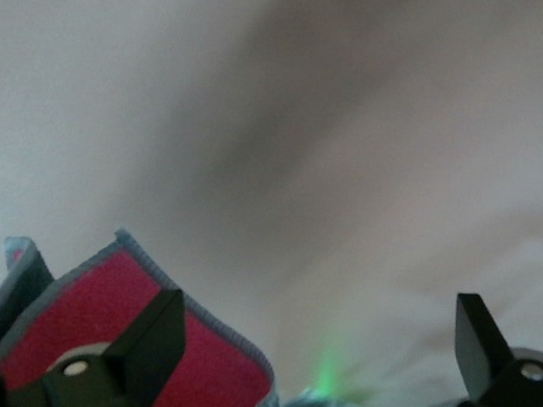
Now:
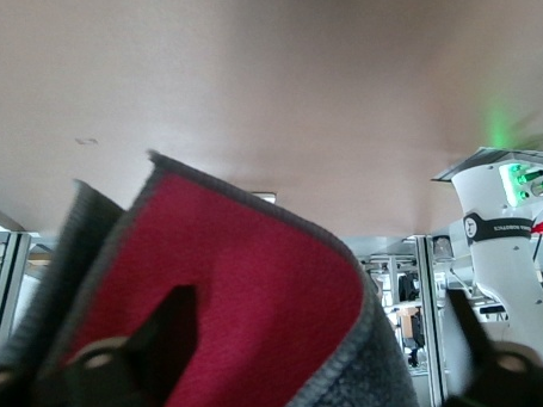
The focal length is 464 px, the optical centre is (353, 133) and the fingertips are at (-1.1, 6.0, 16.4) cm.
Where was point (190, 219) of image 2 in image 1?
[121, 297]
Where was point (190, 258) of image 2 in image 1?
[107, 332]
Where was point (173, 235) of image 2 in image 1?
[100, 307]
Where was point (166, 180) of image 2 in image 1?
[117, 256]
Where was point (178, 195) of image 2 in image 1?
[120, 272]
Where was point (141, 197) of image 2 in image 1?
[88, 262]
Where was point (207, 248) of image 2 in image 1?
[124, 328]
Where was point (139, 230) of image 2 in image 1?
[75, 290]
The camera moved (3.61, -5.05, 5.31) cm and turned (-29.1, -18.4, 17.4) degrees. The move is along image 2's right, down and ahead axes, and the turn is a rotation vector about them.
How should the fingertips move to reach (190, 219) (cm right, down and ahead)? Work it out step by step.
Match in image 1: (121, 297)
Lens distortion: small
Corrected for the turn = (121, 297) rotated by (29.1, 18.4, -17.4) degrees = (312, 84)
Parallax in y = 84 - 219 = -135 px
Pixels from centre = 84 - 133 = -49 px
Depth = (focal length · move down - pixels from centre · move ahead) / parallax = (464 · (-5.05) - (-49) · 5.31) / (-135) = (-2343.2 - (-260.19)) / (-135) = -2083.01 / (-135) = 15.4 cm
Right of the camera = (x - centre x) · depth / focal length = (190 - 353) · 15.4 / 464 = -5.4 cm
Down from the camera = (y - centre y) · depth / focal length = (219 - 133) · 15.4 / 464 = 2.9 cm
Offset = (right, down, depth) - fingertips = (-5.4, 2.9, 15.4) - (-1.1, 6.0, 16.4) = (-4.3, -3.1, -1.0) cm
Would the fingertips close on that exact spot? no
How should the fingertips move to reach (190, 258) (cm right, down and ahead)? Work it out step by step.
Match in image 1: (107, 332)
Lens distortion: small
Corrected for the turn = (107, 332) rotated by (29.1, 18.4, -17.4) degrees = (313, 112)
Parallax in y = 112 - 258 = -146 px
Pixels from centre = 112 - 133 = -21 px
Depth = (focal length · move down - pixels from centre · move ahead) / parallax = (464 · (-5.05) - (-21) · 5.31) / (-146) = (-2343.2 - (-111.51)) / (-146) = -2231.69 / (-146) = 15.3 cm
Right of the camera = (x - centre x) · depth / focal length = (190 - 353) · 15.3 / 464 = -5.4 cm
Down from the camera = (y - centre y) · depth / focal length = (258 - 133) · 15.3 / 464 = 4.1 cm
Offset = (right, down, depth) - fingertips = (-5.4, 4.1, 15.3) - (-1.1, 6.0, 16.4) = (-4.3, -1.9, -1.1) cm
Would the fingertips close on that exact spot? no
